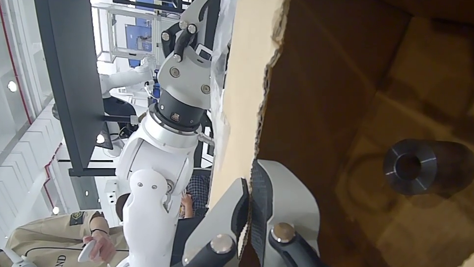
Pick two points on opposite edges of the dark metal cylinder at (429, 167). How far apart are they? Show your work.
True size ≈ 3.6 cm
Endpoints: (428, 194), (432, 140)
Apparent size = √((432 - 428)² + (194 - 140)²) = 54 px
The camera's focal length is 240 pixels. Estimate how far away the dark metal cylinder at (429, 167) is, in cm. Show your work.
Depth = focal length × true size / apparent size = 240 × 3.6 / 54 = 16.0 cm
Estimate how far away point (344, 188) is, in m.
0.274
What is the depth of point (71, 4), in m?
0.526
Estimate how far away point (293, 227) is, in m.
0.084
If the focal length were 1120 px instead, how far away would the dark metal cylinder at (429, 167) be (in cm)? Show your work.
Depth = focal length × true size / apparent size = 1120 × 3.6 / 54 = 74.7 cm
